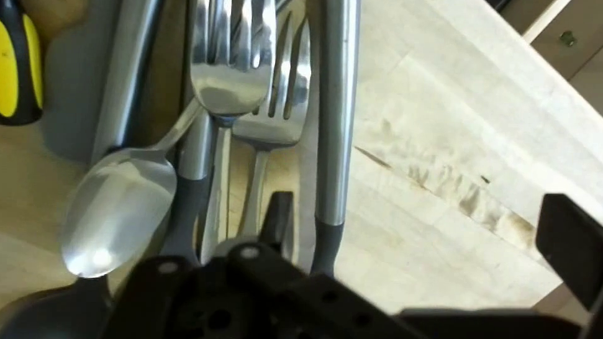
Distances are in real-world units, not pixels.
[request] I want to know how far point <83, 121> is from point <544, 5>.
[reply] ~36.5 cm
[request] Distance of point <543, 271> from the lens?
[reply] ~39.1 cm
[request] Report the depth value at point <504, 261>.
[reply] ~37.9 cm
